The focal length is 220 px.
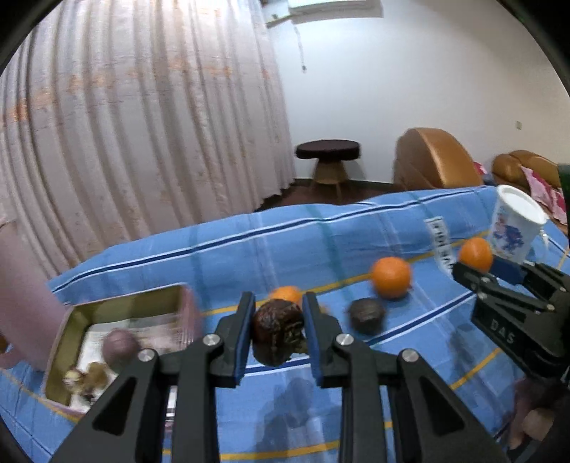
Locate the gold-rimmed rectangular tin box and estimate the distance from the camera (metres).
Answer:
[143,297], 0.208 metres

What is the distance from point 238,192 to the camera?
160.8 cm

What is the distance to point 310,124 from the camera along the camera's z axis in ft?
6.876

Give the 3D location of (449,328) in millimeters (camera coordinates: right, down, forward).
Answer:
(171, 85, 157)

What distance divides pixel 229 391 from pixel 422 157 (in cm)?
141.6

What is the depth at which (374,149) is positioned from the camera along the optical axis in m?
2.031

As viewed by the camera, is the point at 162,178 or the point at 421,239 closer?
the point at 421,239

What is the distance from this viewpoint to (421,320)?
0.577ft

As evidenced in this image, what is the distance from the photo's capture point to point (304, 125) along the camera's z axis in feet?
6.961

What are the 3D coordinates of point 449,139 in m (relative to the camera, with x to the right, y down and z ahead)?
(1.003, -0.612, 0.874)

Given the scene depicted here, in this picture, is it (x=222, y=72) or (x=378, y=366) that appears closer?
(x=378, y=366)

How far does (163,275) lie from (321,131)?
2.324m

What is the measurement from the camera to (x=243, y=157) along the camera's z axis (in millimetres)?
1600

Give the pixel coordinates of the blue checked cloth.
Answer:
(320, 242)

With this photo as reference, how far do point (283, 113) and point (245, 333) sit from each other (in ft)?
7.871

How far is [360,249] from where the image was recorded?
0.237m

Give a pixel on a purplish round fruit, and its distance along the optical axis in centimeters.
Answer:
(119,348), 14.3 centimeters

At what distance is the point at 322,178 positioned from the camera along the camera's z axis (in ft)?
6.205

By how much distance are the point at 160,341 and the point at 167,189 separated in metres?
1.048

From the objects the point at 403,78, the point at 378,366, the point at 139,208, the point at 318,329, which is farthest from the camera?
the point at 403,78
